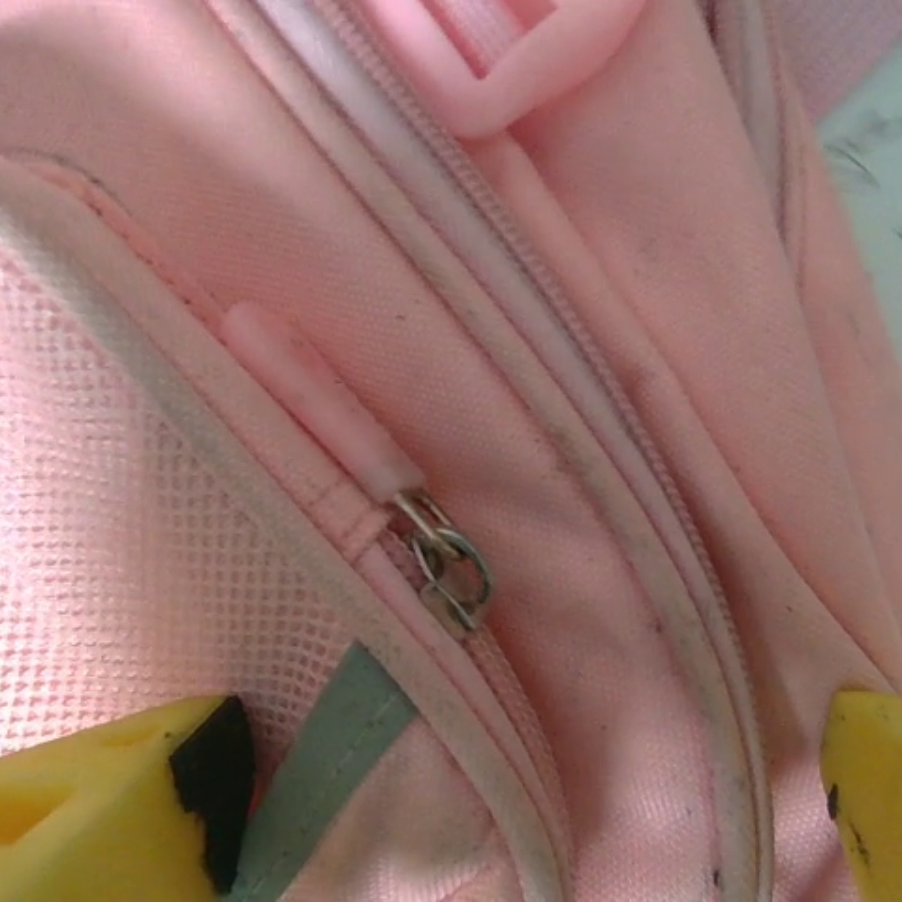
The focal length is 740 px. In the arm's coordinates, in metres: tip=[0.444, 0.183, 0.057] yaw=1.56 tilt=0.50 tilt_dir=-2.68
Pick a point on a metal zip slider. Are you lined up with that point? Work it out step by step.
Metal zip slider: at (448, 568)
Going straight down, the gripper lands at: (537, 730)
Gap right in the image ≈ -0.009 m
Gap up in the image ≈ 0.021 m
Image right, in the arm's axes = (cos(yaw), sin(yaw)) = (cos(1.56), sin(1.56)) = (0.011, 1.000)
Image up, in the arm's axes = (-sin(yaw), cos(yaw)) = (-1.000, 0.011)
Move = gap right × image right + gap up × image up = -0.009 × (0.011, 1.000) + 0.021 × (-1.000, 0.011) = (-0.021, -0.009) m
Target = tip + move = (0.444, 0.183) + (-0.021, -0.009) = (0.423, 0.174) m
Distance to move = √((-0.021)² + (-0.009)²) = 0.023 m
Lined up (within 0.02 m)? 0.023 ≥ 0.02, so no
